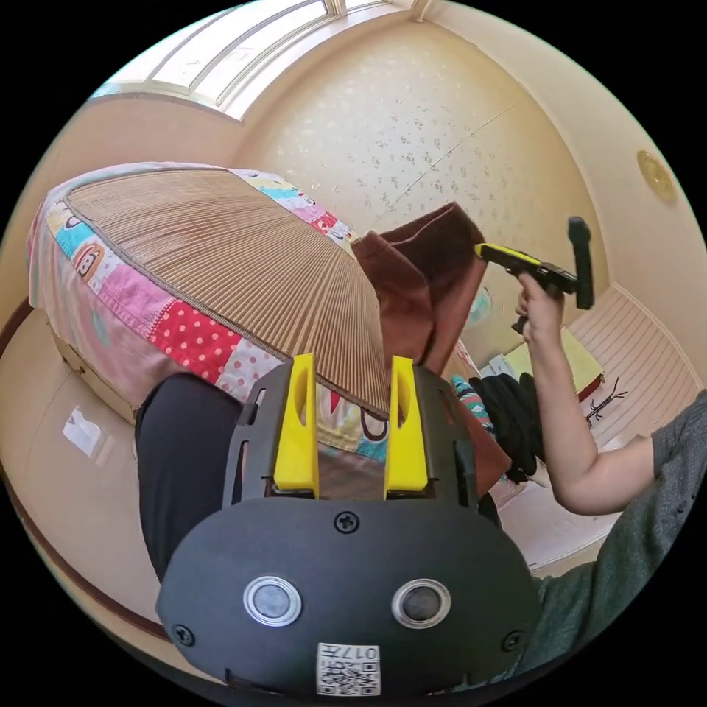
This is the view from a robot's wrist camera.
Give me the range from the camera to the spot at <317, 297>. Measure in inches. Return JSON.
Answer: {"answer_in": 21.5}
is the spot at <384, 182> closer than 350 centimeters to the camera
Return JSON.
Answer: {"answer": true}
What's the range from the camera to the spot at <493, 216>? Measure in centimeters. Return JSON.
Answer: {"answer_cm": 153.7}
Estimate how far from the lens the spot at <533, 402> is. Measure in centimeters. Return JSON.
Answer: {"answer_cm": 67.0}
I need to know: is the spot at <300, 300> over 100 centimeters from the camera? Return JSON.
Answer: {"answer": false}
